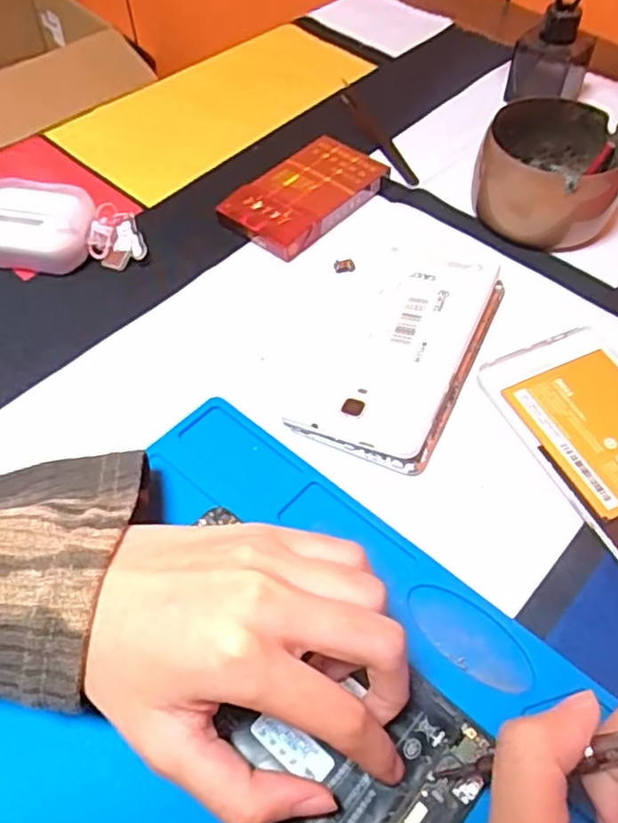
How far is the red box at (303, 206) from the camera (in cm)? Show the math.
Edge pixels: (249, 240), (363, 153)
True span ≈ 8.9 cm
Span in pixels = √((363 − 249)² + (240 − 153)²) = 143 px
Focal length ≈ 650 px
Depth = focal length × true span / span in pixels = 650 × 8.9 / 143 = 40.5 cm
